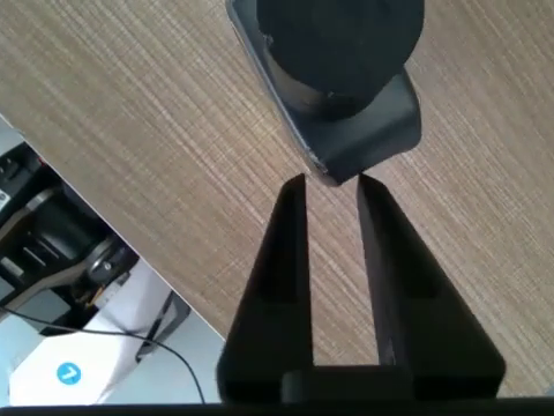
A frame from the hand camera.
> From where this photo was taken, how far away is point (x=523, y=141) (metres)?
0.194 metres.
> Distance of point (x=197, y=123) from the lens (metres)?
0.199 metres.
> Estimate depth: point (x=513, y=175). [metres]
0.197 metres.
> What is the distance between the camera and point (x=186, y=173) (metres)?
0.204 metres.
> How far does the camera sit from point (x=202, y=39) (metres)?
0.193 metres.
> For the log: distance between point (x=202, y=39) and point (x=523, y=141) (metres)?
0.176 metres.
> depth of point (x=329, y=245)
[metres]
0.207 metres.
